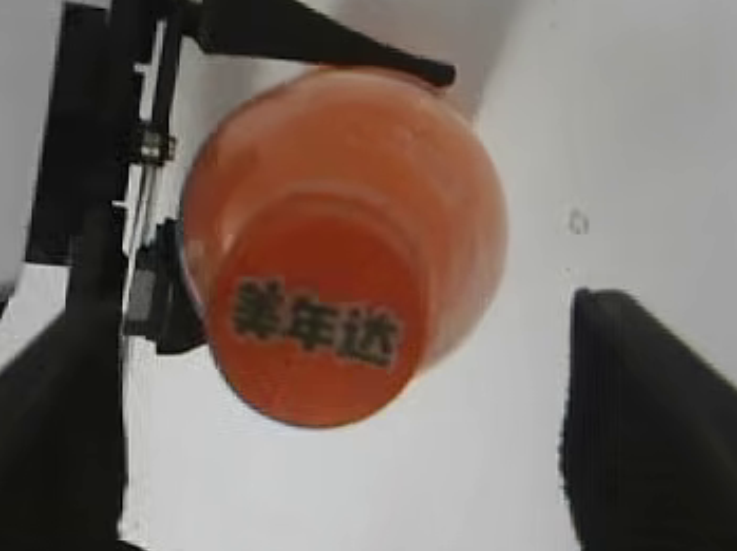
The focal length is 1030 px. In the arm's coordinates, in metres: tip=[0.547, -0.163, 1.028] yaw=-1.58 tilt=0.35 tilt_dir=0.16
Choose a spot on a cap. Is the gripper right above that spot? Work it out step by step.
Cap: pixel (313, 315)
Spot straight below the gripper: (348, 376)
Gap right in the image: about -0.004 m
Gap up in the image: about 0.007 m
Image right, in the arm's axes = (cos(yaw), sin(yaw)) = (cos(-1.58), sin(-1.58)) = (-0.009, -1.000)
Image up, in the arm's axes = (-sin(yaw), cos(yaw)) = (1.000, -0.009)
Move = gap right * image right + gap up * image up = -0.004 * (-0.009, -1.000) + 0.007 * (1.000, -0.009) = (0.007, 0.004) m
Target = tip + move = (0.547, -0.163) + (0.007, 0.004) = (0.554, -0.159) m
Distance to move = sqrt(0.007^2 + 0.004^2) = 0.008 m
Lined up (within 0.02 m)? 0.008 < 0.02, so yes
